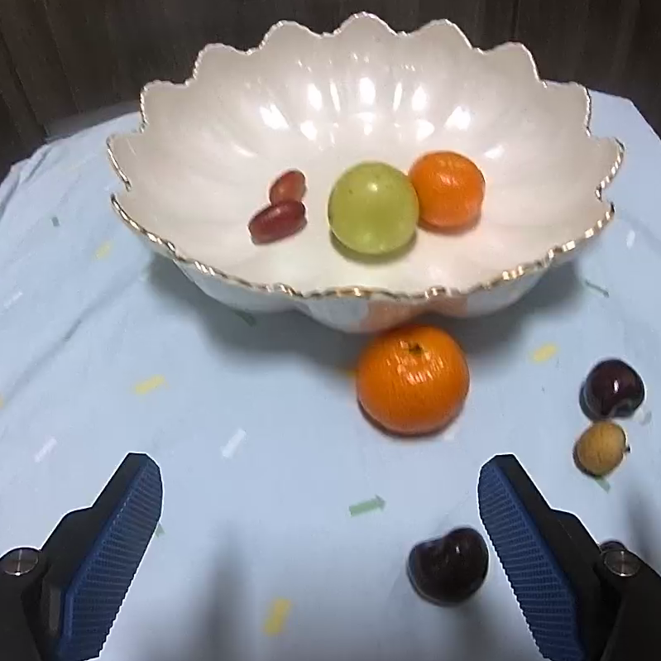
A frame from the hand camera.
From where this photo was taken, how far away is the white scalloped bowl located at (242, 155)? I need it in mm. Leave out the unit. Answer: 333
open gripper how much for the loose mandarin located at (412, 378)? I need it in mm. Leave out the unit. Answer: 48
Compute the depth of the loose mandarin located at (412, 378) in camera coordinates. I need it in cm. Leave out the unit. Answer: 19.8
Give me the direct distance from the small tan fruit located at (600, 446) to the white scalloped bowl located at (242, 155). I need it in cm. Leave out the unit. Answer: 28.1
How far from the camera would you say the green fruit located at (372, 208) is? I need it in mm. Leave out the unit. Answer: 248
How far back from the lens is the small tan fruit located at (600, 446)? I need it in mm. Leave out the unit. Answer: 185
